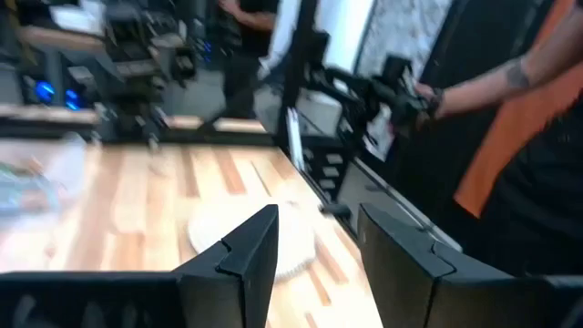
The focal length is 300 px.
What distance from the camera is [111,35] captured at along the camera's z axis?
1.436ft

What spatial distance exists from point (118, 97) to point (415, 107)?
2.116 feet

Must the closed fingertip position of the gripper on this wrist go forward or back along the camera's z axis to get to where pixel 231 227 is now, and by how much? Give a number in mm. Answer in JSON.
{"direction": "forward", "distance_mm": 348}

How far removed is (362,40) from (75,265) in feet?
11.077

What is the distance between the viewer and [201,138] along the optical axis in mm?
708

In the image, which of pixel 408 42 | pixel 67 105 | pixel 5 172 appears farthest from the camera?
pixel 408 42

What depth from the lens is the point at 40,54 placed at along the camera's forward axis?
5.221ft

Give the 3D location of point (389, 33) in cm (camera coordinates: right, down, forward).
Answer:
(91.4, -127.7, 280.3)

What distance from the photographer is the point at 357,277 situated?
16.95 inches

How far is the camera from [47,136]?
0.579 m

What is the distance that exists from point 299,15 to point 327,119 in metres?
3.068

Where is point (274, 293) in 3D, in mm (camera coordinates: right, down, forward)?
(-24, 161, 373)

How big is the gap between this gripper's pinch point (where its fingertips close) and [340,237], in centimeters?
41.5

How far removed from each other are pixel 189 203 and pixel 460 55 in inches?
88.96

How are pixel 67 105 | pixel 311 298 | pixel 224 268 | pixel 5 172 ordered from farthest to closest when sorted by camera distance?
pixel 67 105, pixel 5 172, pixel 311 298, pixel 224 268

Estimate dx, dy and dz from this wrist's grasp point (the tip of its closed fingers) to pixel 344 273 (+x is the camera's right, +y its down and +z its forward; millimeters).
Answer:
(64, 137, 321)

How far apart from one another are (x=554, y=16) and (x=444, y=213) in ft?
4.333

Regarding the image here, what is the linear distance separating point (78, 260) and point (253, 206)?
257 millimetres

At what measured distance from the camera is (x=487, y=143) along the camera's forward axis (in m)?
1.852

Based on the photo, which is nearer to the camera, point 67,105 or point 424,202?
point 67,105

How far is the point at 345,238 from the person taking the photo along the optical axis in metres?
0.507

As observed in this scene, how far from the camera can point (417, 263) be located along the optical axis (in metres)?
0.064

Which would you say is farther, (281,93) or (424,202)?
(424,202)

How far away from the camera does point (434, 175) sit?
2241mm

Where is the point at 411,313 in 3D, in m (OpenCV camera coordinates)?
(0.027, 0.034, 0.068)

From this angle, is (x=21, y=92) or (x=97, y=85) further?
(x=21, y=92)

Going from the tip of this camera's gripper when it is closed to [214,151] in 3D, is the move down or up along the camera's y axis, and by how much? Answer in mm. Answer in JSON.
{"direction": "up", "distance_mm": 55}
